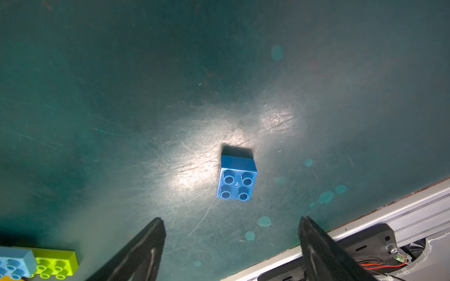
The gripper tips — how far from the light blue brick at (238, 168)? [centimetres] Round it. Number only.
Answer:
5
